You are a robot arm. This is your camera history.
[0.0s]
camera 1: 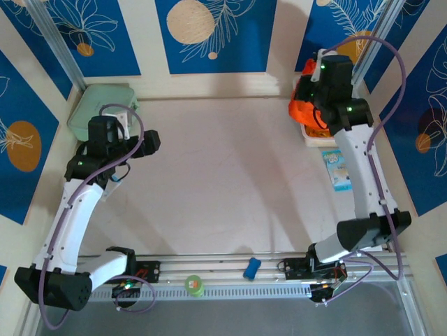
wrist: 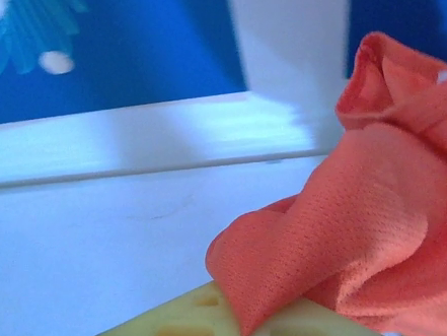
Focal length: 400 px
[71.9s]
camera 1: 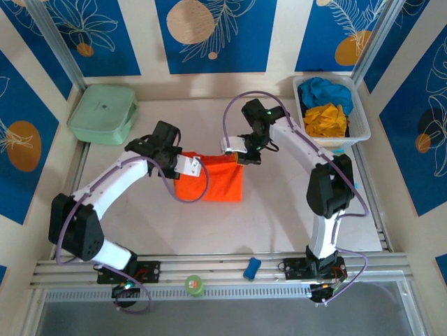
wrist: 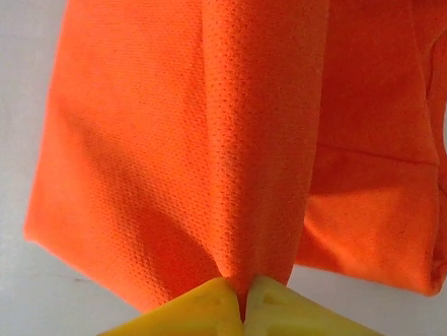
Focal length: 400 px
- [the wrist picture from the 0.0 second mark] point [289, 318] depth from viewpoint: 7.3 cm.
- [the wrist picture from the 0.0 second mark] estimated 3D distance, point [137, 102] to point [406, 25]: 34.7 cm.
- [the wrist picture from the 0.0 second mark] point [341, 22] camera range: 43.3 cm.
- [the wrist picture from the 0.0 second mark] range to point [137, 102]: 54.3 cm.
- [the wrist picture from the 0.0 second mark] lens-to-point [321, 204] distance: 8.1 cm.
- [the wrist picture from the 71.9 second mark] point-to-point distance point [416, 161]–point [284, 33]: 14.3 cm.
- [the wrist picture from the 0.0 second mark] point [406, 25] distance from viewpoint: 43.3 cm.
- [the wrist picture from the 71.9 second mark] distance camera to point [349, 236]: 21.1 cm.
